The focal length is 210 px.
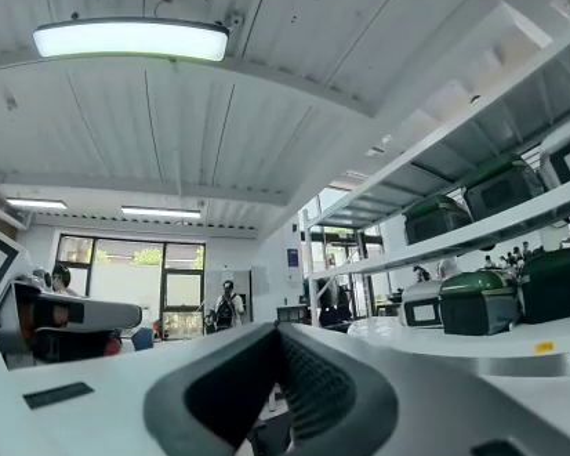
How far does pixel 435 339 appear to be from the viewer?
735 mm

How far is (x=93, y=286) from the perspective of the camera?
3523mm

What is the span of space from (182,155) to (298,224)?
367.1 centimetres

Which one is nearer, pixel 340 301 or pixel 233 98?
pixel 233 98

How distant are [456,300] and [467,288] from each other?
78mm

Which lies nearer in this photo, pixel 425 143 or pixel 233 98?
pixel 425 143

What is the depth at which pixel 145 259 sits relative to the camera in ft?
13.595

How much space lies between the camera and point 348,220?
66.98 inches

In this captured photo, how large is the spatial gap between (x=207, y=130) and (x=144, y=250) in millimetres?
3628

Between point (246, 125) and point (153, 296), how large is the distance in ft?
13.404

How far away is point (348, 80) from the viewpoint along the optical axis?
1484mm

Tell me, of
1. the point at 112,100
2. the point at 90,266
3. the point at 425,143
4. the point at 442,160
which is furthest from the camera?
the point at 90,266

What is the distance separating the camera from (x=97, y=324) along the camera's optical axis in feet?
0.473

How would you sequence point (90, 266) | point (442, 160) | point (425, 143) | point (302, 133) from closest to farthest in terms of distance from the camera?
point (425, 143) < point (442, 160) < point (302, 133) < point (90, 266)

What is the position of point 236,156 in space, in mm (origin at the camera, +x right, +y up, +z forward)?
(-584, 861, 2405)

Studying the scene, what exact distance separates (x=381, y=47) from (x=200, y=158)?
7.054 feet

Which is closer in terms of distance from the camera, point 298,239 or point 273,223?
point 273,223

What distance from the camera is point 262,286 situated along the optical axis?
4.564 meters

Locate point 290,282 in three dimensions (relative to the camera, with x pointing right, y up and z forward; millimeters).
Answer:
(133, -1303, 4884)

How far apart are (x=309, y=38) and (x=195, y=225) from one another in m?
4.276

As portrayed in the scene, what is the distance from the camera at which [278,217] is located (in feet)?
12.613

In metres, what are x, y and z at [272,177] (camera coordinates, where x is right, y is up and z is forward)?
(-0.178, 0.724, 2.931)

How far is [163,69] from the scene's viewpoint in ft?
3.413
